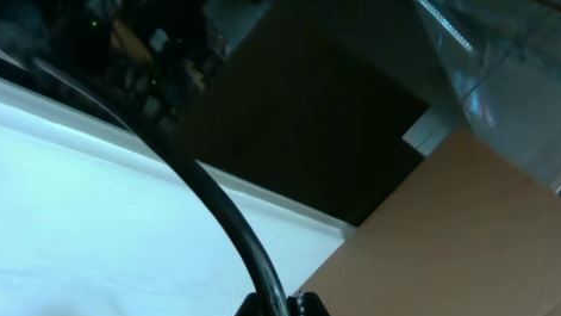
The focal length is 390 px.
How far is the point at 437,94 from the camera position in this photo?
4.848 ft

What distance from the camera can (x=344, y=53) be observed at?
4.142 ft

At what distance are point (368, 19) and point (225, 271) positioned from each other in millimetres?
899

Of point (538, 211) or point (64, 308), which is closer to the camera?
point (64, 308)

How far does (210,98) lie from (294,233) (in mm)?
467

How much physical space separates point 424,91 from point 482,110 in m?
0.233

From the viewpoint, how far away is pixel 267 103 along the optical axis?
1205mm

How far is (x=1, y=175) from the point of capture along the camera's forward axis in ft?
1.411

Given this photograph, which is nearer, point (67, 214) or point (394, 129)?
point (67, 214)

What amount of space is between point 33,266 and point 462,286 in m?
0.823

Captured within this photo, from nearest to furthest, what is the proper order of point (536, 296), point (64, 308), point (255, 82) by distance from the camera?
point (64, 308) < point (536, 296) < point (255, 82)

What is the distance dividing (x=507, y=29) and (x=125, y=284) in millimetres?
1333

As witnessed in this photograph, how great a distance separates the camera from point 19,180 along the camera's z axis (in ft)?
1.455

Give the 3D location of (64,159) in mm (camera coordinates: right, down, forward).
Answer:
(-256, 2, 459)

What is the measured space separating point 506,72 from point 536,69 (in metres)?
0.083

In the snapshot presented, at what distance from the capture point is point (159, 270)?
67.9 cm

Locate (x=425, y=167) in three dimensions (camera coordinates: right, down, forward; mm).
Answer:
(367, 25, 975)

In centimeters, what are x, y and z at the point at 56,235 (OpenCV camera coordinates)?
(-30.1, 10.4, 51.5)

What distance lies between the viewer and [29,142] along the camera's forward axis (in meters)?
0.425

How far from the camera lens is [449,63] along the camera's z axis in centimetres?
141.7

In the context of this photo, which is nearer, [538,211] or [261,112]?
[538,211]

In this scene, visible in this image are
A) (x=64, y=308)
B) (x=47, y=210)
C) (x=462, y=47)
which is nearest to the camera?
(x=47, y=210)

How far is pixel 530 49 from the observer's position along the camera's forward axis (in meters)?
1.236
